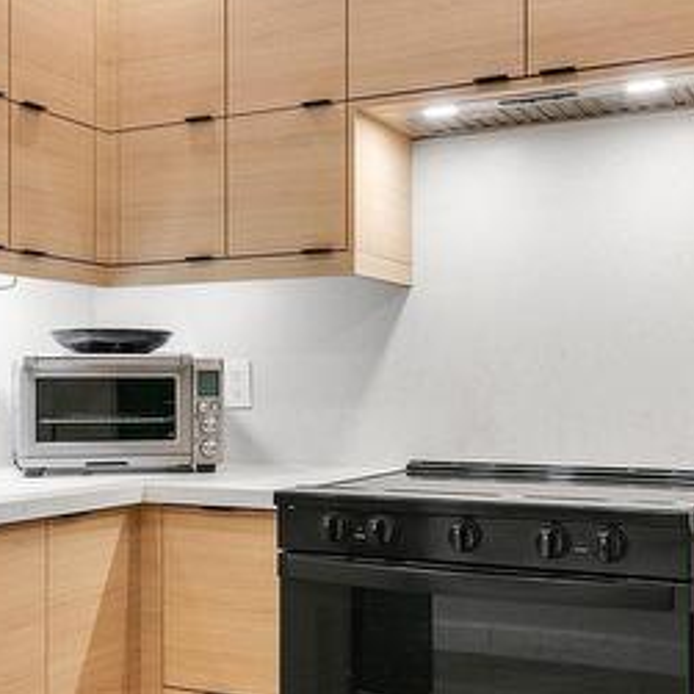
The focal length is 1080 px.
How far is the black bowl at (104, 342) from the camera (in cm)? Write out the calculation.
Edges: (53, 339), (170, 339)
True span ≈ 28.7 cm
Apparent span = 170 - 53 = 117 px
Distance from the camera = focal length * true span / apparent span = 1080 * 28.7 / 117 = 264.9 cm
